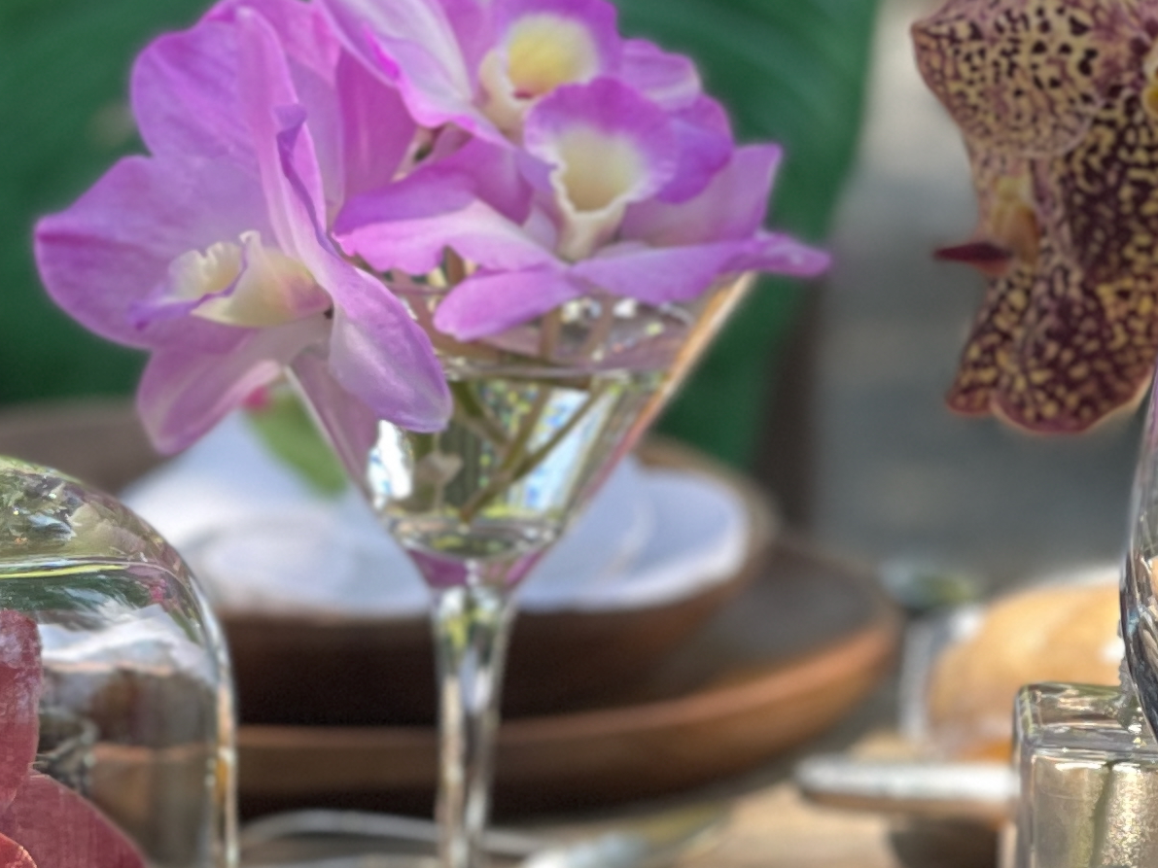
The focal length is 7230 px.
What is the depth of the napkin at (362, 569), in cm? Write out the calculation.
Endpoints: (124, 493), (743, 561)
Actual span ≈ 15.4 cm
Span in pixels = √((743 − 124)² + (561 − 493)²) = 623 px
Depth = focal length × actual span ÷ span in pixels = 7230 × 15.4 ÷ 623 = 178.7 cm
